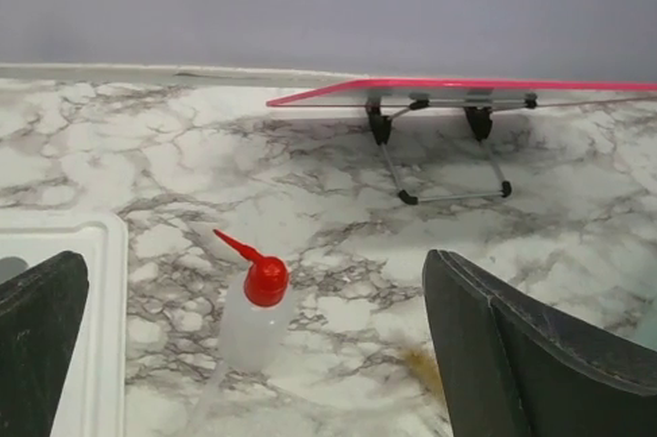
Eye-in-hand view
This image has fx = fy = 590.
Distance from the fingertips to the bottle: 0.324m.
